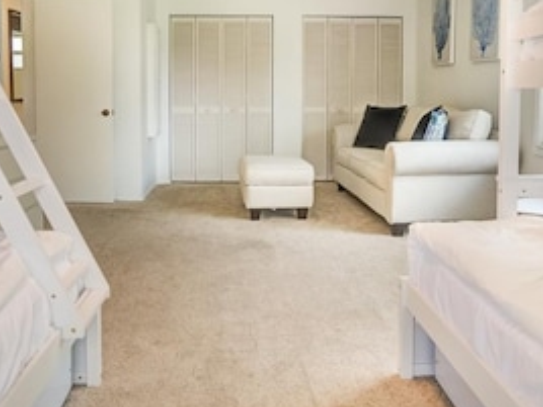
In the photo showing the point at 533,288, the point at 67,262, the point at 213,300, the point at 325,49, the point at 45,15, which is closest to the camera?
the point at 533,288

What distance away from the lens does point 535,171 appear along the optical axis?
359 cm

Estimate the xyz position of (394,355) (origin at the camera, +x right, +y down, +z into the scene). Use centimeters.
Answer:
(48, 57, 209)

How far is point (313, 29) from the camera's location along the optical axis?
5377 millimetres

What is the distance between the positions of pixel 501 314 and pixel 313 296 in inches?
57.4

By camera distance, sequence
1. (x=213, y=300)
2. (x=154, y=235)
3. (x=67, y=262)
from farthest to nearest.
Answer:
(x=154, y=235)
(x=213, y=300)
(x=67, y=262)

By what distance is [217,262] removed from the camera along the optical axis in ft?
10.2

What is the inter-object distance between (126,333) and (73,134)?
2930 mm

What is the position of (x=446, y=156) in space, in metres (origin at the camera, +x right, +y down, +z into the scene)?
(1.25, -0.36, 3.56)

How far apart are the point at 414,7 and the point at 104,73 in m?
3.49

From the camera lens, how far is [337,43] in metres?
5.44

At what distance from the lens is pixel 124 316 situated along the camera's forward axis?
239cm

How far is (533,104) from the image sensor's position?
349cm

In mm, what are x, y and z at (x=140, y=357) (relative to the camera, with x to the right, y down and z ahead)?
(-519, 582, 2054)

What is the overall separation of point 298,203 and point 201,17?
2614 millimetres

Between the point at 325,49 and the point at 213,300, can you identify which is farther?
the point at 325,49

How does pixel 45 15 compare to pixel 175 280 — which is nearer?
pixel 175 280

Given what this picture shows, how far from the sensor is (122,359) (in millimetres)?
2040

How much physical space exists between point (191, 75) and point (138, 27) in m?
1.01

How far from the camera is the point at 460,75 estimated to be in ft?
14.8

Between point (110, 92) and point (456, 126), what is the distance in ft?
10.1

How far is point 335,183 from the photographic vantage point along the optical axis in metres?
5.61

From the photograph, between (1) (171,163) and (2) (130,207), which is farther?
(1) (171,163)
